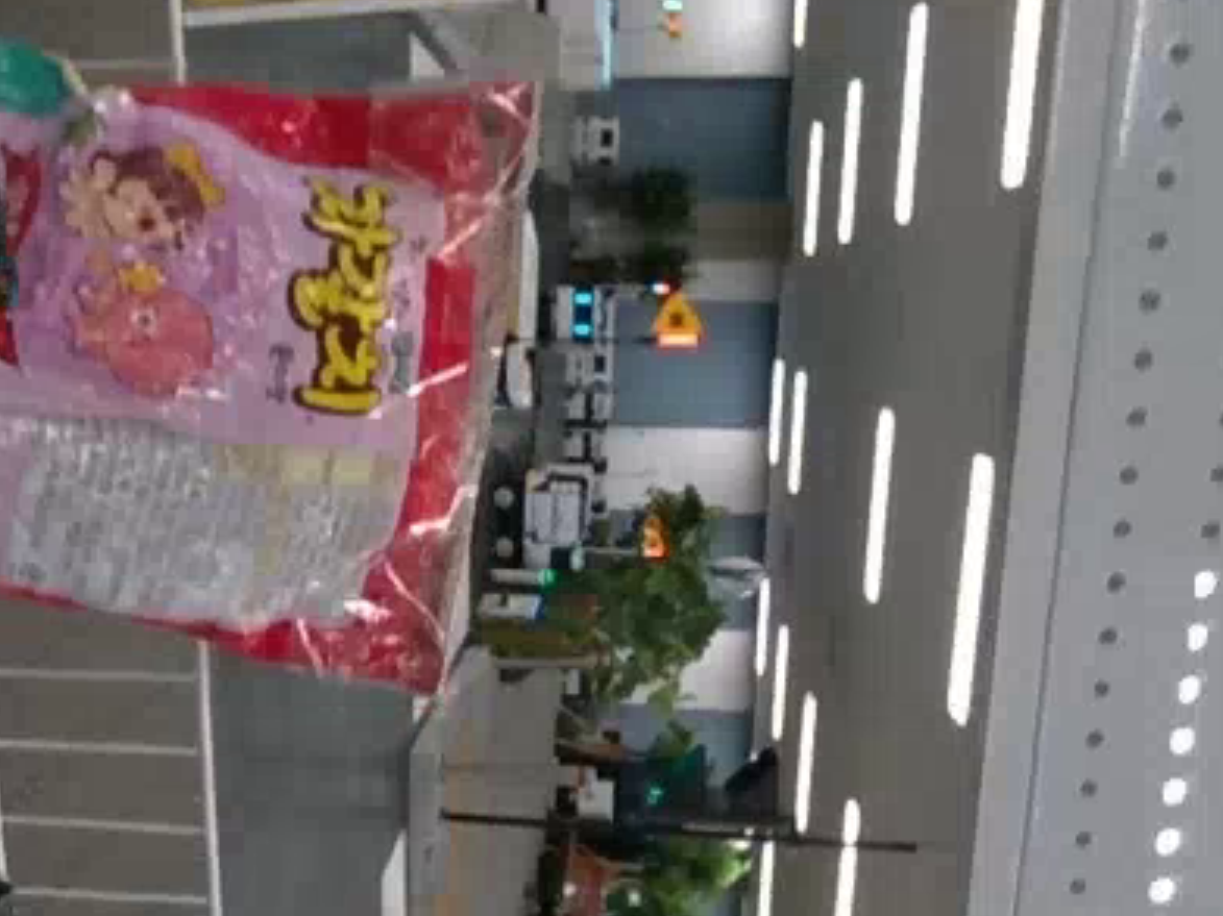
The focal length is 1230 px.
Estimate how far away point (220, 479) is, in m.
0.313
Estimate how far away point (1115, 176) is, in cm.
33.2
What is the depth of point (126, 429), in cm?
29.8
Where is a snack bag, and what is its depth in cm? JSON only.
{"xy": [220, 417], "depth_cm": 30.6}
